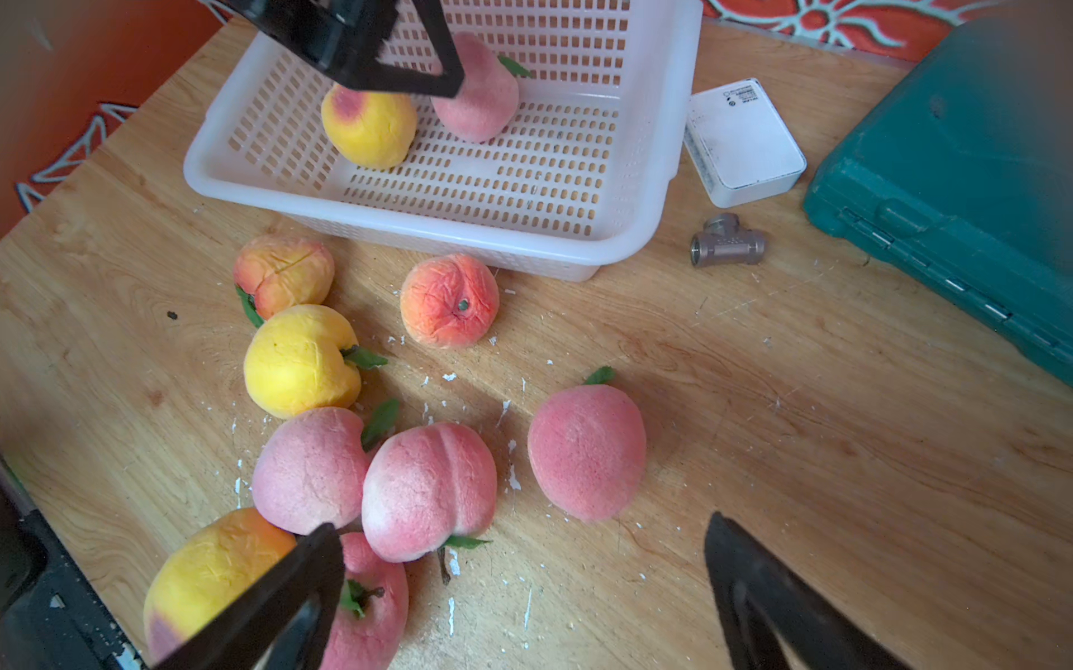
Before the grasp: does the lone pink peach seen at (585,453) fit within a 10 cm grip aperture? yep
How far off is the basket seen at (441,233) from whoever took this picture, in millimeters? 225
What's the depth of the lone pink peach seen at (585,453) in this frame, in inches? 8.1
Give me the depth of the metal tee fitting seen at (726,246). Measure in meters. 0.286
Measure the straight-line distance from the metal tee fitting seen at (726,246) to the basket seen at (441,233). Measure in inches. 8.4
